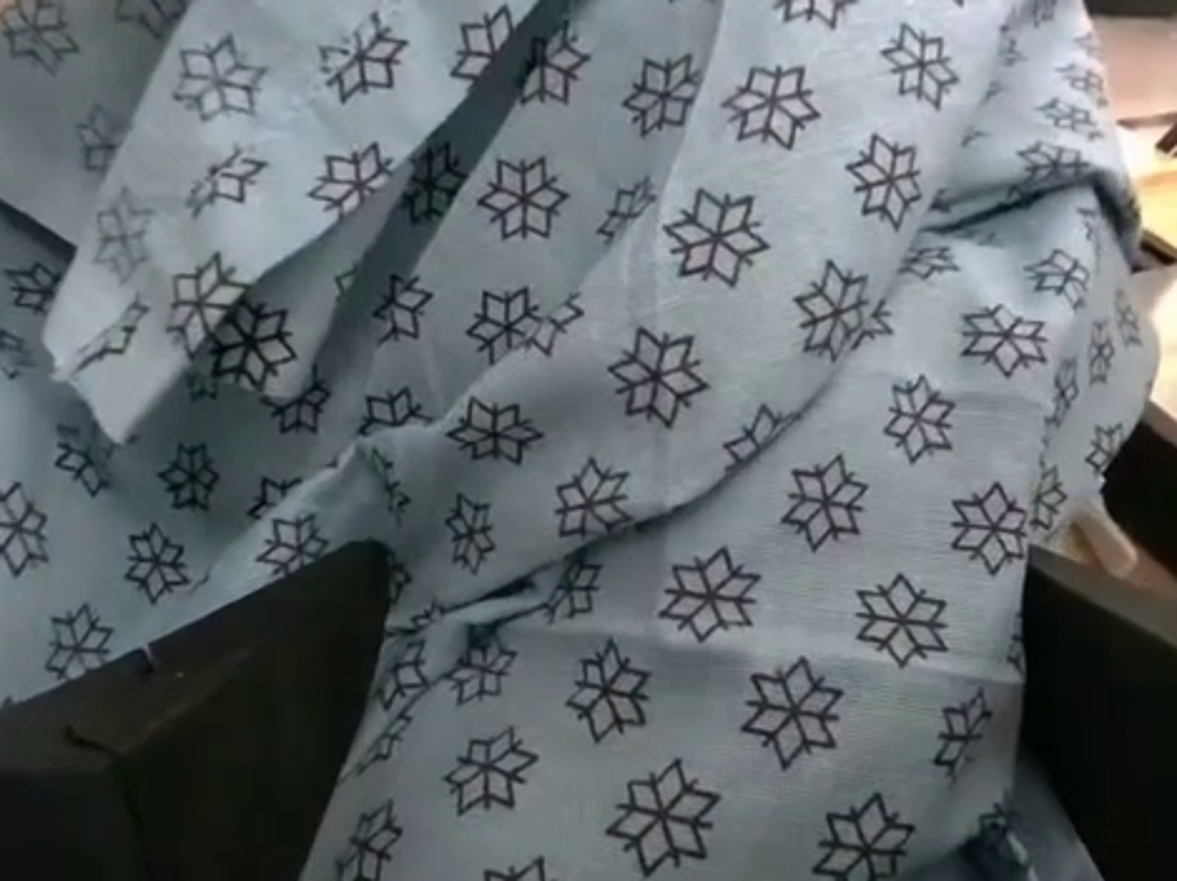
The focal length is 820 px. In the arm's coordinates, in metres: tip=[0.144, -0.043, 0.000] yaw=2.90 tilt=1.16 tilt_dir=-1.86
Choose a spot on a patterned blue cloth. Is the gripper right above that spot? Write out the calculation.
Patterned blue cloth: pixel (651, 377)
Going straight down, the gripper lands at: (702, 593)
Offset right in the image ≈ -0.011 m
Offset up in the image ≈ 0.010 m
Image right, in the arm's axes = (cos(yaw), sin(yaw)) = (cos(2.90), sin(2.90)) = (-0.971, 0.239)
Image up, in the arm's axes = (-sin(yaw), cos(yaw)) = (-0.239, -0.971)
Move = offset right * image right + offset up * image up = -0.011 * (-0.971, 0.239) + 0.010 * (-0.239, -0.971) = (0.008, -0.012) m
New position = tip + move = (0.144, -0.043) + (0.008, -0.012) = (0.152, -0.055) m
Length of the move = sqrt(0.008^2 + (-0.012)^2) = 0.014 m
Lined up (within 0.02 m)? 0.014 < 0.02, so yes
